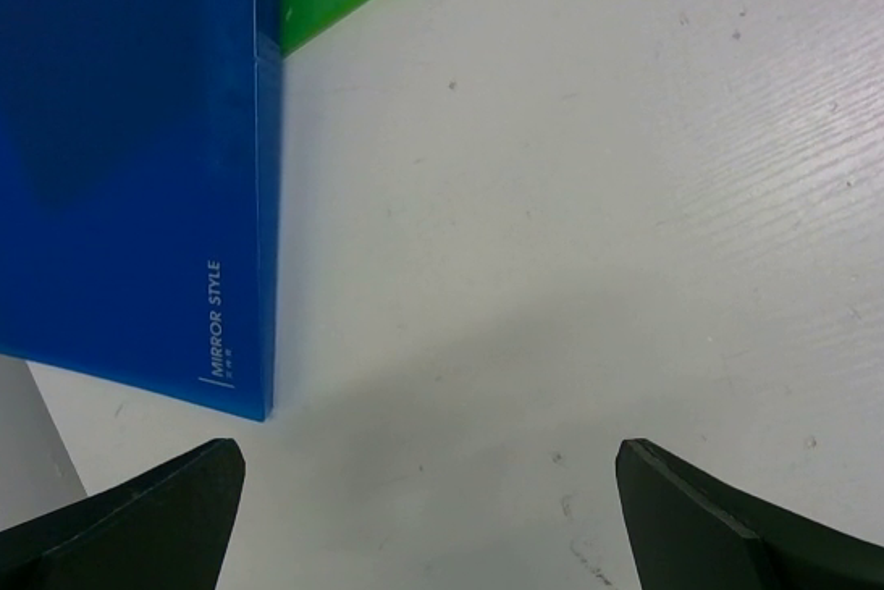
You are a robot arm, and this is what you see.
What distance lies between the blue folder seen at [92, 164] and the tips of the gripper? Reply in plain English.
That's about 9.9 inches.

